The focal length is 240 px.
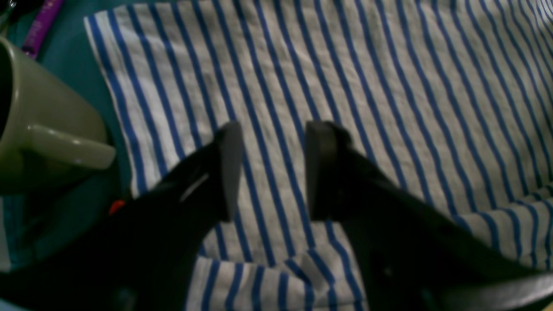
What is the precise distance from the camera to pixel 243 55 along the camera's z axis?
0.688 ft

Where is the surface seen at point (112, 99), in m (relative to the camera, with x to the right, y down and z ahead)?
(-0.139, -0.048, 0.194)

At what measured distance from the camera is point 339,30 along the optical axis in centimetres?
21.5

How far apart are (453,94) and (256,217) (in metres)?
0.207

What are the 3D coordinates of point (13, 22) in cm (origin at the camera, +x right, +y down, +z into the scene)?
(-25.4, -12.9, 21.5)

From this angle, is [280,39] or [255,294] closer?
[255,294]

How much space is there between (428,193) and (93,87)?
30.5cm

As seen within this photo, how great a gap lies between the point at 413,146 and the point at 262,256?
158mm

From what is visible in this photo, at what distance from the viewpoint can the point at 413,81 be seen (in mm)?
213

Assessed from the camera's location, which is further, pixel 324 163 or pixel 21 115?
pixel 21 115

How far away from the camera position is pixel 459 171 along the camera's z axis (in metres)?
0.203

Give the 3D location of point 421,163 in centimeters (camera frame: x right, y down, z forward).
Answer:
(12.2, 0.5, 20.2)

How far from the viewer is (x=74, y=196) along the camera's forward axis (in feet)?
0.638

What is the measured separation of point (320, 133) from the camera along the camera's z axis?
0.301 ft

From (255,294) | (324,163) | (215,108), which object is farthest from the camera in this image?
(215,108)

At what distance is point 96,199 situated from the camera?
19.4 centimetres

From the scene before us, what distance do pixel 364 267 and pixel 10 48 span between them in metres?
0.200

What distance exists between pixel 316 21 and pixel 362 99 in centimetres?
8.4

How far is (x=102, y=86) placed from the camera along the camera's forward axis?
20.5cm

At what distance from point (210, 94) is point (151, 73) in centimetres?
5.2

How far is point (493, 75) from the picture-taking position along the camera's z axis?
0.708ft

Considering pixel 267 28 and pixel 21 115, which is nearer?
pixel 21 115

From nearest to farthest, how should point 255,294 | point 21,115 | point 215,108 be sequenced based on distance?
point 21,115 < point 255,294 < point 215,108
